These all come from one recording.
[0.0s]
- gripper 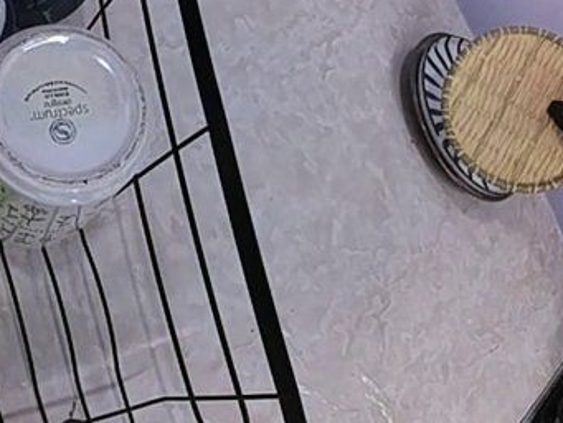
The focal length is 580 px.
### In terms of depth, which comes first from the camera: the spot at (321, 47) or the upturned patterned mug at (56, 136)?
The upturned patterned mug at (56, 136)

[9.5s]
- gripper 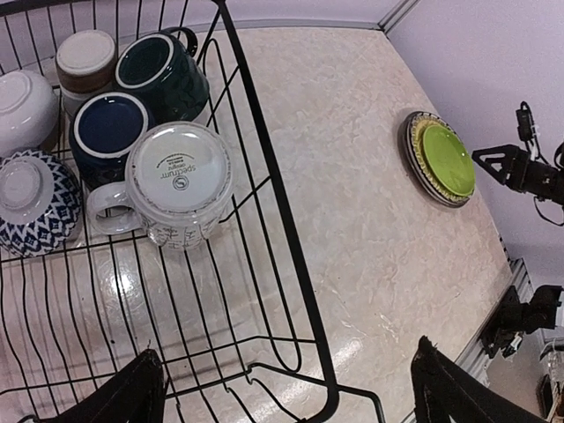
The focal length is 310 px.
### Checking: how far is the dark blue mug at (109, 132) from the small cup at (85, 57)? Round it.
Approximately 4 inches

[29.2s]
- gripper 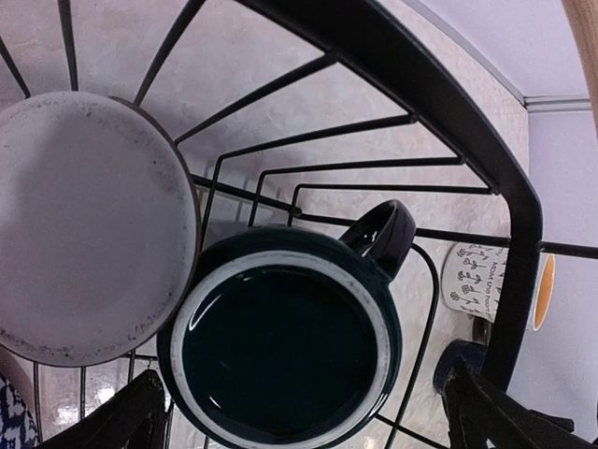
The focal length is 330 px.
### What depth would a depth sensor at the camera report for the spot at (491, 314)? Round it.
Approximately 12 inches

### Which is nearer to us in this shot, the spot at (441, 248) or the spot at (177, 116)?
The spot at (177, 116)

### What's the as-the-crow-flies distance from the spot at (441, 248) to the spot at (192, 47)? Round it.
Approximately 12 inches

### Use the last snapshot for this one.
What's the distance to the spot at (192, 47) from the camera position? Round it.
Approximately 7 inches

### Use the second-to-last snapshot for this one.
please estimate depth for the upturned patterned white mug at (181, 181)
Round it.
Approximately 9 inches

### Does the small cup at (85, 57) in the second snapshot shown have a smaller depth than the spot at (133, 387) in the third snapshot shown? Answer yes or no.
No

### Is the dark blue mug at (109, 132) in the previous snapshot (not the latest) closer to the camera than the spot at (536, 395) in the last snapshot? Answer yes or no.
Yes

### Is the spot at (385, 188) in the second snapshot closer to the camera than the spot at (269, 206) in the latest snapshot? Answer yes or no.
No

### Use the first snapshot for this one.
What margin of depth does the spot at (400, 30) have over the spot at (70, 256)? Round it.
Approximately 11 inches

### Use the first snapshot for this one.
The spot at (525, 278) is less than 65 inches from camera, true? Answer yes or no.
Yes

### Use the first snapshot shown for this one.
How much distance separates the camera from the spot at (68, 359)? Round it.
Approximately 14 inches

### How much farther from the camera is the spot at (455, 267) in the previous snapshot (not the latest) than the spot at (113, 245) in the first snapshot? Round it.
5 inches

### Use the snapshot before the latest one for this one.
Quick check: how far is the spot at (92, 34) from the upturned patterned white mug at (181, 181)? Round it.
Approximately 8 inches

